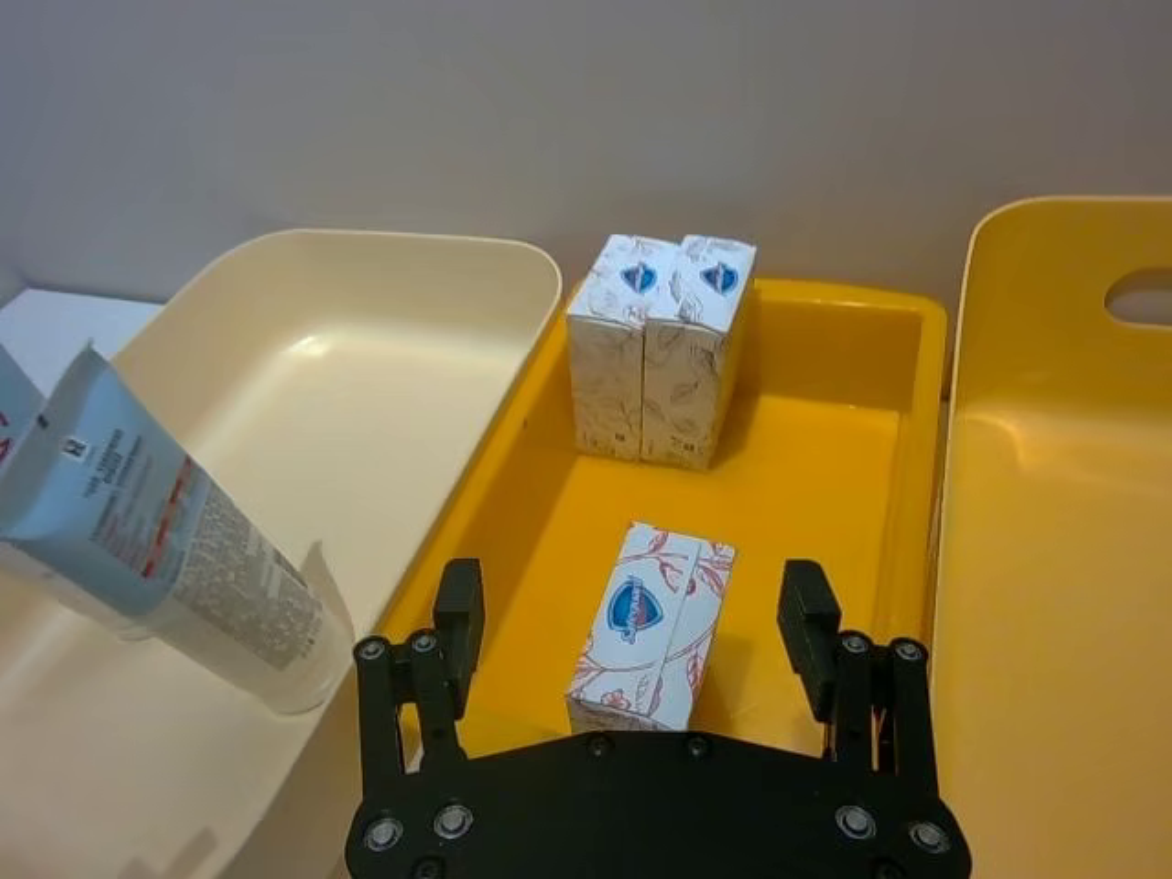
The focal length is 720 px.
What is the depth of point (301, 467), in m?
0.43
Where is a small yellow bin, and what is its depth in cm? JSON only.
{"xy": [824, 471], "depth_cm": 35.8}
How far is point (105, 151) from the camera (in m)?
0.47
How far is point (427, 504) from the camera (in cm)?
39.4
